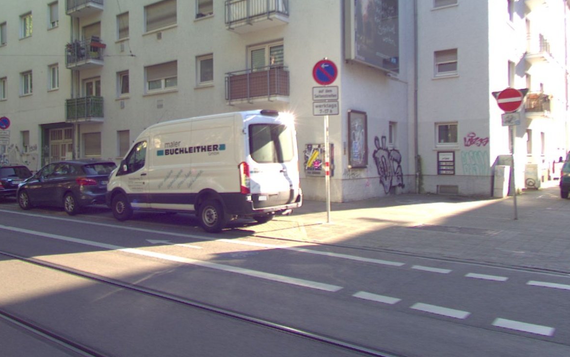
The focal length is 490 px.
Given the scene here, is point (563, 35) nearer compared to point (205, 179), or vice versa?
point (205, 179)

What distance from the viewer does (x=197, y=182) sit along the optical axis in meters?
10.5

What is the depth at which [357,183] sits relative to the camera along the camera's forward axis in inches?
663

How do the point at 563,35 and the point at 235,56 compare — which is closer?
the point at 235,56

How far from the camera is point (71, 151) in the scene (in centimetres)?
2420

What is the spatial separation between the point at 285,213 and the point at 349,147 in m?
6.35

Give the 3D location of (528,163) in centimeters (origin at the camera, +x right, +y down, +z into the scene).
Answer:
(1083, -73, 2383)

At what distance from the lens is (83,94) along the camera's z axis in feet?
78.5

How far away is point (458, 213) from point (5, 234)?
11394 mm

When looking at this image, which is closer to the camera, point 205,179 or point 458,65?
point 205,179

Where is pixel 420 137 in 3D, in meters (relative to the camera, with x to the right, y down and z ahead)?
(5.35, -1.61, 20.51)

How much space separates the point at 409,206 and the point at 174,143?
8329mm

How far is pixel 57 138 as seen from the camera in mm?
26007

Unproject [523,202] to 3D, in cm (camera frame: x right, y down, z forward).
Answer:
(784, 74, 1763)

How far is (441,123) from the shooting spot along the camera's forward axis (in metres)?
20.2

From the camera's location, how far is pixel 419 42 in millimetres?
20319

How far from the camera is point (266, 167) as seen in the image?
10.2 metres

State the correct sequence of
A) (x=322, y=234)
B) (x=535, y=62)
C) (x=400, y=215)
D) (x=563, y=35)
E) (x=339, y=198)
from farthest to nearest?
(x=563, y=35), (x=535, y=62), (x=339, y=198), (x=400, y=215), (x=322, y=234)

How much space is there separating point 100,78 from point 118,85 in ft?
4.31

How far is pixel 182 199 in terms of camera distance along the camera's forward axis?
35.3 feet

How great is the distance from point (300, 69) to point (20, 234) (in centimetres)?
1025

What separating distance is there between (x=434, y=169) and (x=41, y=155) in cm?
2057

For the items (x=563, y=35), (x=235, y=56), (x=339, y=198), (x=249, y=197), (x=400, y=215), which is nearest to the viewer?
(x=249, y=197)
